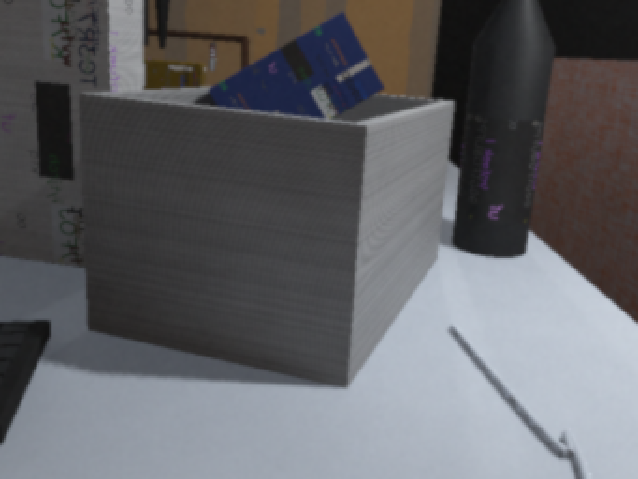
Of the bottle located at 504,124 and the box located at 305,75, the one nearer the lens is the box.
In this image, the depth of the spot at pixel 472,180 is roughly 0.689m.
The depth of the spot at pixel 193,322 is 0.445m.
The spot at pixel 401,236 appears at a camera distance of 0.496m.
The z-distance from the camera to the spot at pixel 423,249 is 0.597m.
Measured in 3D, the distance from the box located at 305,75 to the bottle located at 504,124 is 0.250m.
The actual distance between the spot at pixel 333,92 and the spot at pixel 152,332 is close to 0.234m.
